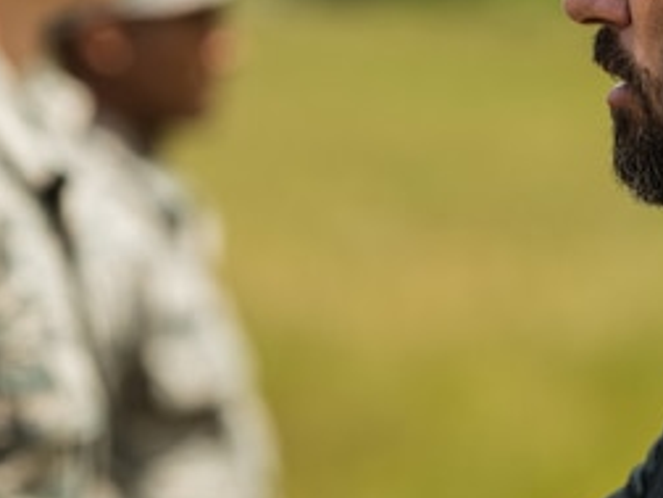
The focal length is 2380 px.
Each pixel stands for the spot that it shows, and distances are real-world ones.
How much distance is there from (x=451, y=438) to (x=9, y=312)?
6623 millimetres

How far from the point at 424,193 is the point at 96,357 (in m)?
11.0

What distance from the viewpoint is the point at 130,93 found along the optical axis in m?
7.42

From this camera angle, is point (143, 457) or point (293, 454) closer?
point (143, 457)

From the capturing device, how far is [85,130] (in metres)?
7.16

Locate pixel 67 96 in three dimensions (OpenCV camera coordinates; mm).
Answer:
(-857, -494, 7690)

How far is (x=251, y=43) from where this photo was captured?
23.0 m

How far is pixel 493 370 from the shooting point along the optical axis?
504 inches

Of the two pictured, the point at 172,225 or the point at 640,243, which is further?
the point at 640,243

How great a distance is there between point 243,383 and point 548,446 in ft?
15.5

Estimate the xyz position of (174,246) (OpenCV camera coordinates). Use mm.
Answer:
(-443, -8, 6734)

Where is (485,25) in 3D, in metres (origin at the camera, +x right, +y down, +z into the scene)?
(1.47, -2.14, 22.64)

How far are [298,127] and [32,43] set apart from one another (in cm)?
1273

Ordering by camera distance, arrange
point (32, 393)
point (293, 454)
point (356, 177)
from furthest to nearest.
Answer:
1. point (356, 177)
2. point (293, 454)
3. point (32, 393)

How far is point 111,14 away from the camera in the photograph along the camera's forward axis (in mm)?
7371

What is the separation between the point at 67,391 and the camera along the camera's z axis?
5.15 metres

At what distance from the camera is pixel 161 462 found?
6469 mm

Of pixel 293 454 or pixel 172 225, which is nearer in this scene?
pixel 172 225

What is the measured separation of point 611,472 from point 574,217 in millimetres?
5684

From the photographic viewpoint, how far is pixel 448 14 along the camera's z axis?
81.1 feet

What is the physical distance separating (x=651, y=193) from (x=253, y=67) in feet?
62.3

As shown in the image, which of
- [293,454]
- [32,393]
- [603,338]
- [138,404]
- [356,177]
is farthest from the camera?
[356,177]

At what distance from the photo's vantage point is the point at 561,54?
19.4 metres
